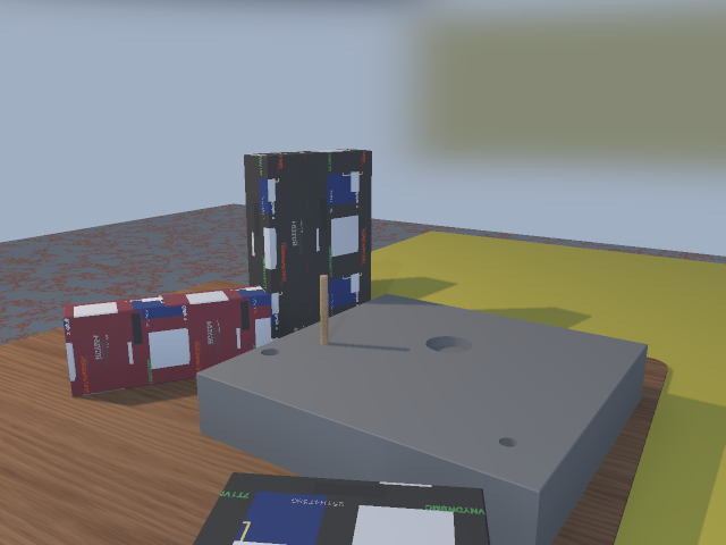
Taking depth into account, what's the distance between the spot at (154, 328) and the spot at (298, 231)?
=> 13 cm
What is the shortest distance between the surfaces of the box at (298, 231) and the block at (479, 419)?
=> 4 cm
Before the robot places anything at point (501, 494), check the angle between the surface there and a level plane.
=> 90°
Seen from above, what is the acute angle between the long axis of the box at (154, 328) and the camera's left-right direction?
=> 23°
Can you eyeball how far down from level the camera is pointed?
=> 14°
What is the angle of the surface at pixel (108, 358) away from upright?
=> 0°
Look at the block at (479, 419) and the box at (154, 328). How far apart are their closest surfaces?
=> 3 cm
